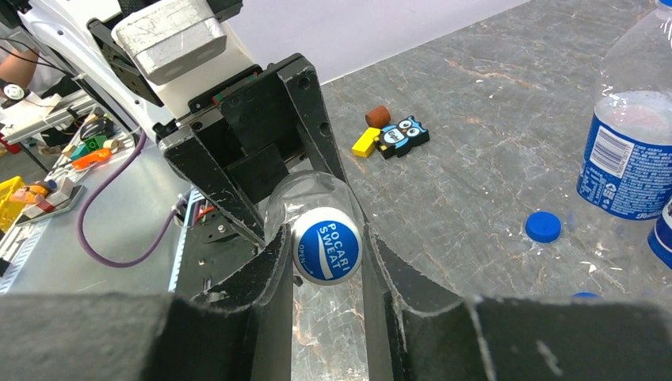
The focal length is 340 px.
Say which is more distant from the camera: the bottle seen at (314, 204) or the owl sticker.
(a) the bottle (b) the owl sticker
b
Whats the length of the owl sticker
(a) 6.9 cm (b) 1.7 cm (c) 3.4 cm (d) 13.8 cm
a
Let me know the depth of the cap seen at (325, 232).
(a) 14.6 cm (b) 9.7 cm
a
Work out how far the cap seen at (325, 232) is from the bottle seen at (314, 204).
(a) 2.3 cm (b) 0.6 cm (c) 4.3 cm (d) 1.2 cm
a
